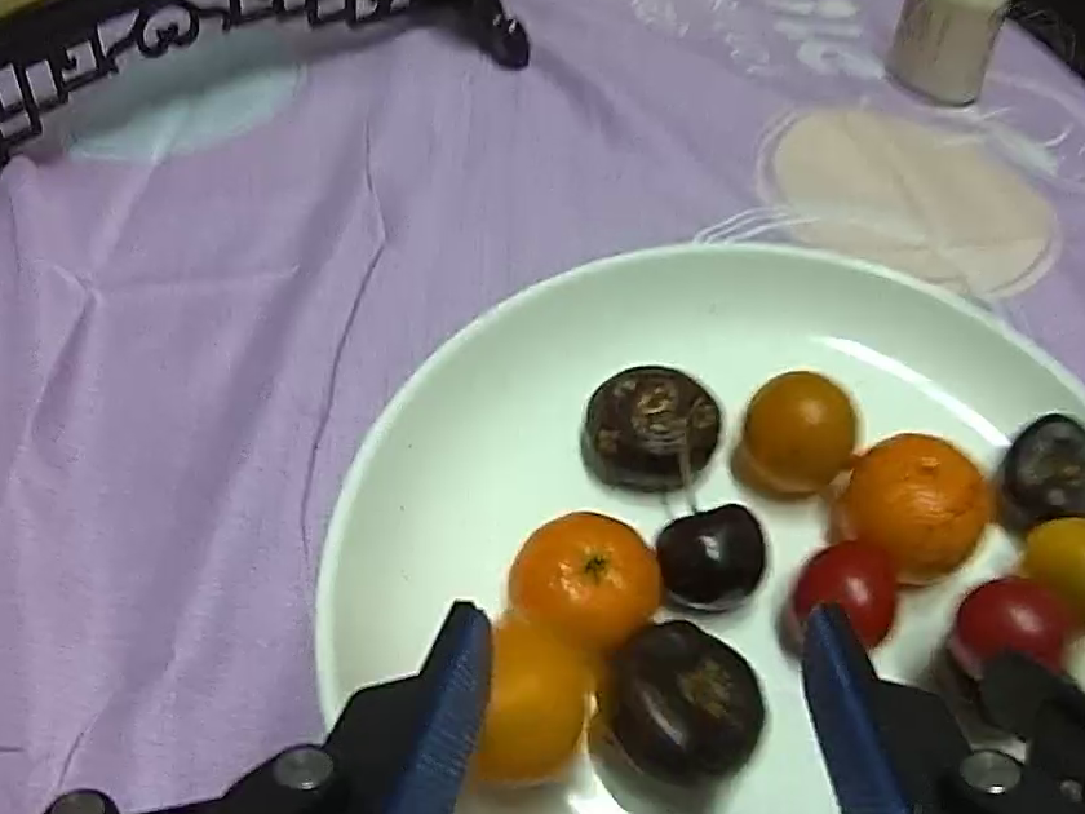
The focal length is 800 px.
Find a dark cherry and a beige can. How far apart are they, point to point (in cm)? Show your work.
Dark cherry: pixel (711, 554), depth ≈ 20.1 cm
Beige can: pixel (955, 7), depth ≈ 40.2 cm
Offset across the image ≈ 32.6 cm
Depth offset = 40.2 - 20.1 = 20.1 cm
Distance = √(offset across the image² + depth offset²) = √(32.6² + 20.1²) = 38.3 cm
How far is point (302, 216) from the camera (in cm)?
31.7
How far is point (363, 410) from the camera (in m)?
0.249
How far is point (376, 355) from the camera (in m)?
0.264
